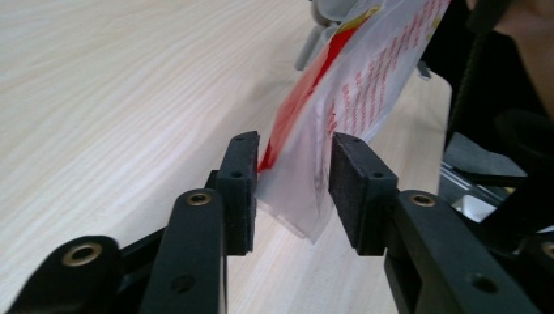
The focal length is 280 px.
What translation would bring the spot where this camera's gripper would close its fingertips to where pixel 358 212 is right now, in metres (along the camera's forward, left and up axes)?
(-0.033, -0.013, -0.013)

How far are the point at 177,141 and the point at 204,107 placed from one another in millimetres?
54

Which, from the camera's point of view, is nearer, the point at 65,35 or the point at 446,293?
the point at 446,293

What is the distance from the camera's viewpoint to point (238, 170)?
3.29 inches

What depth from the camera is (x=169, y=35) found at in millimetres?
356

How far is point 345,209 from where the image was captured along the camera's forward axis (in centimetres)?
9.0

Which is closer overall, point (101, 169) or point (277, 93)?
point (101, 169)

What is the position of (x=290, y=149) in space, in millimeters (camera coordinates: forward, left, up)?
(105, -5, 3)

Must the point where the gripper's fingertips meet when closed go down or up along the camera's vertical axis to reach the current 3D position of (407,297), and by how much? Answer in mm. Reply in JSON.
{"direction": "down", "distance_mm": 30}

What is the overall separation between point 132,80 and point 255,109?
5.26 inches

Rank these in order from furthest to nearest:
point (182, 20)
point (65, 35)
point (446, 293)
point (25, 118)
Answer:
point (182, 20), point (65, 35), point (25, 118), point (446, 293)

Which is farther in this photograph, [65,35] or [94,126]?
[65,35]

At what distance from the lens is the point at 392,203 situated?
7.8 cm

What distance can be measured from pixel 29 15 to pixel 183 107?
7.89 inches

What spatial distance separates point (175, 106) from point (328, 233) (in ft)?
0.657

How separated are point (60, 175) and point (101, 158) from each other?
0.031m

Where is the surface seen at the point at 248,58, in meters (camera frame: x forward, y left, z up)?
(0.376, 0.037, 0.131)

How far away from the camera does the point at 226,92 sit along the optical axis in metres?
0.330

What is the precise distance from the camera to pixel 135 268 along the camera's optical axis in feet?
0.206

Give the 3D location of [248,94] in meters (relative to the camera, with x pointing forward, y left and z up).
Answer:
(0.337, 0.033, 0.074)

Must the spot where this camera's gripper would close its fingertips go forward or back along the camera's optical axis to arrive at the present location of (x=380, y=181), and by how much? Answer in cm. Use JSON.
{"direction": "back", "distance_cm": 3.5}

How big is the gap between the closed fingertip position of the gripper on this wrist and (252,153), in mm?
24

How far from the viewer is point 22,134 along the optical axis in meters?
0.234

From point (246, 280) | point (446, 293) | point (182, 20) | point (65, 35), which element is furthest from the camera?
point (182, 20)

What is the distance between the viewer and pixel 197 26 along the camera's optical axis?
0.383 m

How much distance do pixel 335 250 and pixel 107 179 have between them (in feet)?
0.672

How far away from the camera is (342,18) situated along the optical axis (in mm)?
285
